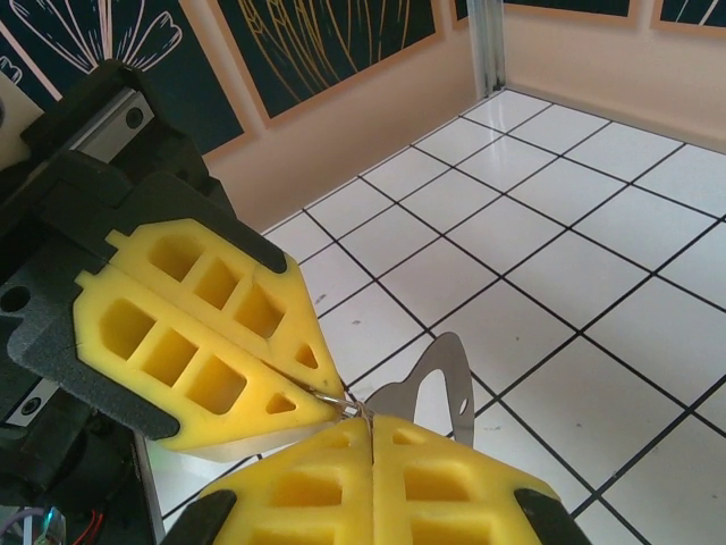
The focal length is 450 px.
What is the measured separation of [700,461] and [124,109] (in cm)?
40.1

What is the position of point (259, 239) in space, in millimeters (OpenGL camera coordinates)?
(-26, 10, -114)

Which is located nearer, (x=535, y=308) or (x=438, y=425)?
(x=438, y=425)

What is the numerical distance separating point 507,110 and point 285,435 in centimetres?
71.0

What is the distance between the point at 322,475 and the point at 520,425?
13.26 inches

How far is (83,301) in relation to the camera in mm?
98

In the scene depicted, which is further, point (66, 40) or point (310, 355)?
point (66, 40)

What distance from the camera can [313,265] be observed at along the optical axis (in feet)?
1.89

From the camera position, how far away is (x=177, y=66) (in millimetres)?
560

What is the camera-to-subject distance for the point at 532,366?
0.40m

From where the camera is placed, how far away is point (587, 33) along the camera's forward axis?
0.62 meters

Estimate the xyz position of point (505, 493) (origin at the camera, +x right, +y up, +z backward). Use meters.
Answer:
(0.020, -0.030, -0.062)

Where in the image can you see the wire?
(326, 396)

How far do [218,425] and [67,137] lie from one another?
0.280ft

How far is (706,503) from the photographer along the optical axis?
11.68 inches

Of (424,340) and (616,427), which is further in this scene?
(424,340)

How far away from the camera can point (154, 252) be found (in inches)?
4.16

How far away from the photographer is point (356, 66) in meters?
0.68
